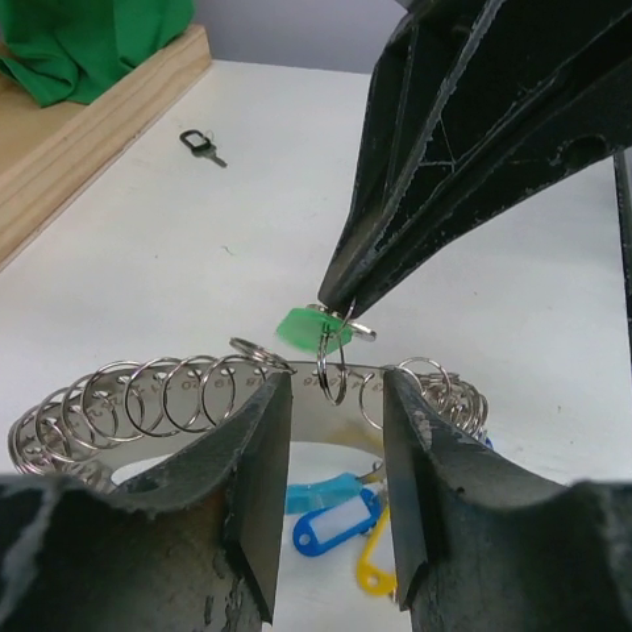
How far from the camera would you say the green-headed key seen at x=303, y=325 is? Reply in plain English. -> 15.8 cm, roughly.
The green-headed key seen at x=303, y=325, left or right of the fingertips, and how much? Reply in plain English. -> That's 1.0 cm to the left.
